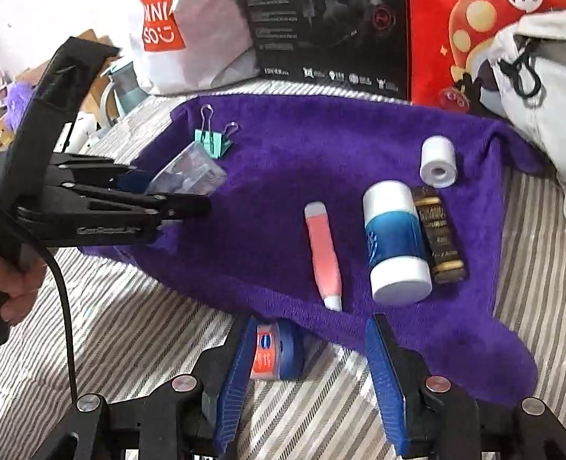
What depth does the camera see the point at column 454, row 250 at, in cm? 19.2cm.
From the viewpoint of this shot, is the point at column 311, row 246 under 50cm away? Yes.
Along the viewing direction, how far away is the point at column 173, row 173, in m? 0.236m.
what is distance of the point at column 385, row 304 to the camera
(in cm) 18.5cm.
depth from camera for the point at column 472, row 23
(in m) 0.200m.
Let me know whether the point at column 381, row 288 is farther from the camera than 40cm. No.
